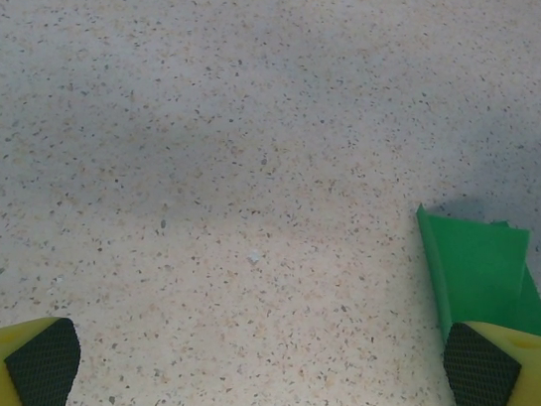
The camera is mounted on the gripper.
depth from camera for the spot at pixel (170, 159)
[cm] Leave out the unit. 26.3
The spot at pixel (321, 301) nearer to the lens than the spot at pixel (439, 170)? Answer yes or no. Yes
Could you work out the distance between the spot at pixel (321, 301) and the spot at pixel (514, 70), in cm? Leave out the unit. 32.2
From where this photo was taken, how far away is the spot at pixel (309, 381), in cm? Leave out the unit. 25.2
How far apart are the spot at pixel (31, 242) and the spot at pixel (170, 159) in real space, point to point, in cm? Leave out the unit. 9.9
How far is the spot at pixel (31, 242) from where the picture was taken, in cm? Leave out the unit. 22.3
